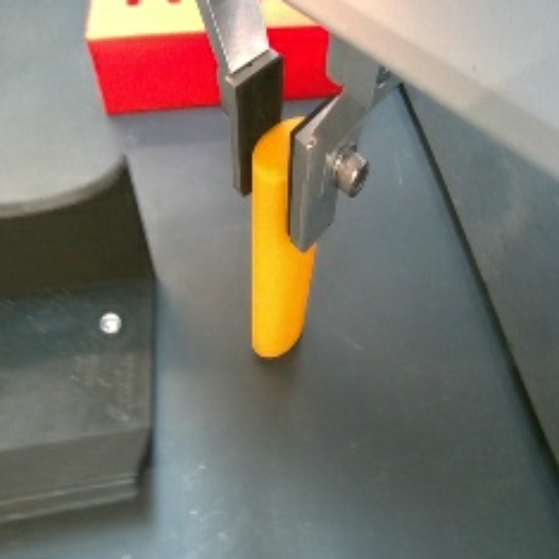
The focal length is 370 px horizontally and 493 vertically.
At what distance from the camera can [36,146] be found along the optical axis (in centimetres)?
27.3

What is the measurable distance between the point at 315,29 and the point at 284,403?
212 millimetres

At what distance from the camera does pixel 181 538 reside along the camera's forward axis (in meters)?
0.173

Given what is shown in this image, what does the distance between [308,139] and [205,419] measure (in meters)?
0.129

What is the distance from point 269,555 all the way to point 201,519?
35 millimetres

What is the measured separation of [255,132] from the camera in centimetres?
15.1

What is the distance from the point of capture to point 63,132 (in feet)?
0.925

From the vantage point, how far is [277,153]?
0.490 ft

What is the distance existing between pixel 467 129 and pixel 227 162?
0.583ft

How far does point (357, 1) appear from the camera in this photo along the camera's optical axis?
71 millimetres

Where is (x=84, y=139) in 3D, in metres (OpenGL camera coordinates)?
(-0.152, 0.082, -0.280)

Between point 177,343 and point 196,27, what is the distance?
174 mm

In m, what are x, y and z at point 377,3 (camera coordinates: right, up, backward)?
(0.018, 0.038, -0.069)

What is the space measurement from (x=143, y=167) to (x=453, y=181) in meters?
0.227

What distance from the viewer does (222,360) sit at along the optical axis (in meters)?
0.213

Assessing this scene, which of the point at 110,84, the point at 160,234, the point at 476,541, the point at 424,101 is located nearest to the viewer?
the point at 476,541

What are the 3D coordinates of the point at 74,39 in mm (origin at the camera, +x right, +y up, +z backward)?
(-192, 169, -335)

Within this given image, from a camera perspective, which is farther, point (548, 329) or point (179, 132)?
point (179, 132)

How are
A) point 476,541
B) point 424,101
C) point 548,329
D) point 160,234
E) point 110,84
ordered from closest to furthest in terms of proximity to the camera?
point 476,541, point 548,329, point 160,234, point 110,84, point 424,101

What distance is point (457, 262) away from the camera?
0.256 m

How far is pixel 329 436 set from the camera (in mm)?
199

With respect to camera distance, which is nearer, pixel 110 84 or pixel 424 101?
pixel 110 84
